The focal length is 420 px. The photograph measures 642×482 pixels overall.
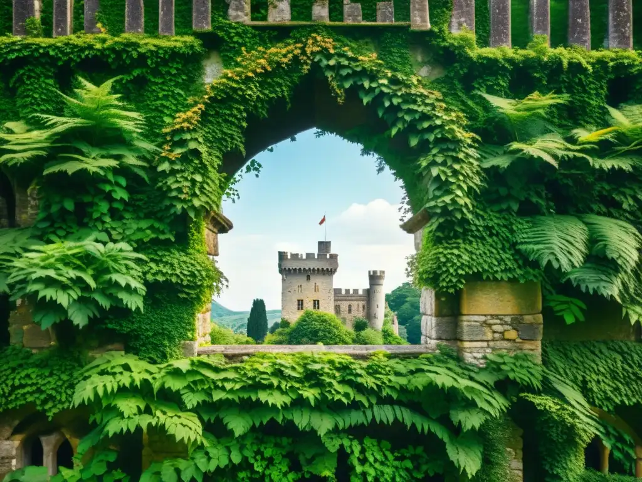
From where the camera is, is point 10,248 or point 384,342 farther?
point 384,342

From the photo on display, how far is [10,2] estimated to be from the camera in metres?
6.52

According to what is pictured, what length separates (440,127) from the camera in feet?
19.2

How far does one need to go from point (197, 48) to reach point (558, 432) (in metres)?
6.99

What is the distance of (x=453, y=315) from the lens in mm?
5852

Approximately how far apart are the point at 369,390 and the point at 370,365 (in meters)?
0.29

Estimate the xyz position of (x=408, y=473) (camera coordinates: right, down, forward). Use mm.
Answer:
(1064, 2827, 5168)

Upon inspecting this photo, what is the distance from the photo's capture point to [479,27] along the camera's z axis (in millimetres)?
6508

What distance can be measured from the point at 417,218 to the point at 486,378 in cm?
241

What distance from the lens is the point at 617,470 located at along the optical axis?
6.13 metres

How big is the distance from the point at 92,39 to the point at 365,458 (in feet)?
22.1

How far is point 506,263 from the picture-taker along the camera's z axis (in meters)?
5.54

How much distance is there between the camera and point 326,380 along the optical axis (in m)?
5.07

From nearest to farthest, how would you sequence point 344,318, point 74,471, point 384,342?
point 74,471 < point 384,342 < point 344,318

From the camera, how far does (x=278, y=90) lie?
19.8ft

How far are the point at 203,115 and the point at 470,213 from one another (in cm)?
389

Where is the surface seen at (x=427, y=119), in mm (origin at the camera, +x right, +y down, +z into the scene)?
(1492, -1693, 5926)

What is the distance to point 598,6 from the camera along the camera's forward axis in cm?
679

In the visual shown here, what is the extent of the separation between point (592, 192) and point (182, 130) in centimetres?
573

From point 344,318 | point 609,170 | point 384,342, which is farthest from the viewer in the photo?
point 344,318

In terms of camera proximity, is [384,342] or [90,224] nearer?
[90,224]

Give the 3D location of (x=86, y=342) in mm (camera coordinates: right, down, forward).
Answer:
(-2998, 1293, 5422)

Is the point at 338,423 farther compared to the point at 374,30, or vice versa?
the point at 374,30
